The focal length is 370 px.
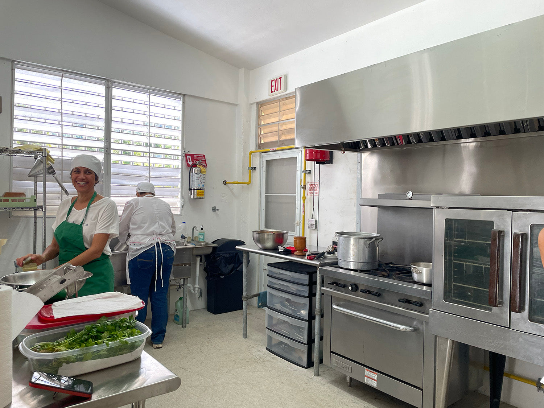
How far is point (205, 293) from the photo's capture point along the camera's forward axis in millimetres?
5074

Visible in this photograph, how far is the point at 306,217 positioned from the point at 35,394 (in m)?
3.64

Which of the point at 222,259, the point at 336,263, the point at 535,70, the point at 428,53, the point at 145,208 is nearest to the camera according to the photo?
the point at 535,70

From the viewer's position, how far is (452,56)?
7.84 ft

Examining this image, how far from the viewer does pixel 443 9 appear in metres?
3.06

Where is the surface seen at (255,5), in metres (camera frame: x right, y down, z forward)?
(-0.17, -2.01, 3.74)

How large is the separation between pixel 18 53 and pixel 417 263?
417cm

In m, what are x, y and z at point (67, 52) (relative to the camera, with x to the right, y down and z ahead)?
(-2.17, -1.61, 3.92)

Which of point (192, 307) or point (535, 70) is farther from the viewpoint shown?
point (192, 307)

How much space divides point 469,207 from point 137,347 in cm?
191

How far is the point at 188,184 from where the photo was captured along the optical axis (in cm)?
493

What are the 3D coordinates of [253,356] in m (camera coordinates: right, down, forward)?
(-0.17, 1.46, 3.53)

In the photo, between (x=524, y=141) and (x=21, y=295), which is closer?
(x=21, y=295)

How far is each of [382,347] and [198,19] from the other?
150 inches

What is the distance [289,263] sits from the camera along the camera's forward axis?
3.65m

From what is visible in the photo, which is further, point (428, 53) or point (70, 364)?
point (428, 53)

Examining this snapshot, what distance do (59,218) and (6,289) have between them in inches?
71.8

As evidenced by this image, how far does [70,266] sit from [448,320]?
82.5 inches

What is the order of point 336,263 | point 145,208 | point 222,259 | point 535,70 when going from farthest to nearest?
point 222,259, point 145,208, point 336,263, point 535,70

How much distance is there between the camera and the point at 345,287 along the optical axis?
290cm

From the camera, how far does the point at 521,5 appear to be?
8.67 ft

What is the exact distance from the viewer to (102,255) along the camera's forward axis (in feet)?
8.27

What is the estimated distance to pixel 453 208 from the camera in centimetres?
225
